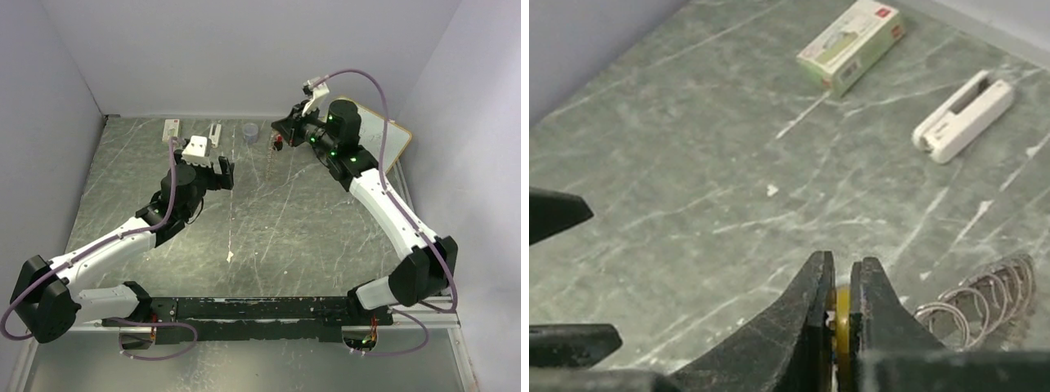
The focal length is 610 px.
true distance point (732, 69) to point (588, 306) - 30.6 cm.
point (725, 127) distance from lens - 67.6 cm.
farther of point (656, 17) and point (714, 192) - Point (656, 17).
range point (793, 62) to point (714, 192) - 18.2 cm.
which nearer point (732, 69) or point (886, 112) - Point (886, 112).
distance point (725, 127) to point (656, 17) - 25.3 cm.
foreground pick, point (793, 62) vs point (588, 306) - Point (588, 306).
